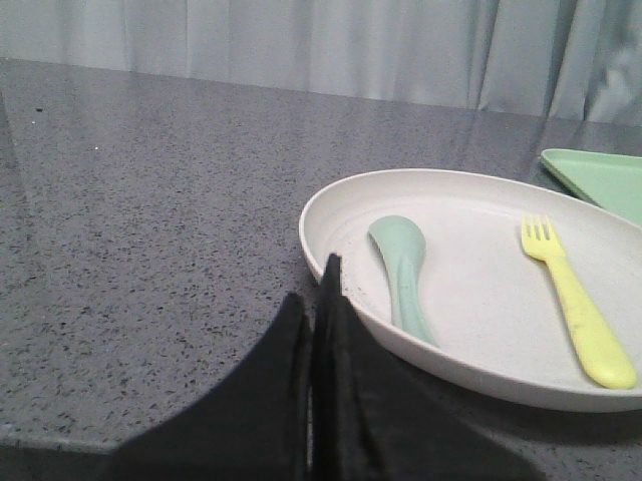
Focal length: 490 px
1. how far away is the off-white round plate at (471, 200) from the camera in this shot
Approximately 373 mm.
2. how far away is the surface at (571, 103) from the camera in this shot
Approximately 746 mm.
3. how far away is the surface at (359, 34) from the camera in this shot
Approximately 714 mm.
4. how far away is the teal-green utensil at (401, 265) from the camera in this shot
Approximately 279 mm.
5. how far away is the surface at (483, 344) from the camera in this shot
Approximately 241 mm.
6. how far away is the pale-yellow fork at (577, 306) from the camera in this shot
Approximately 263 mm.
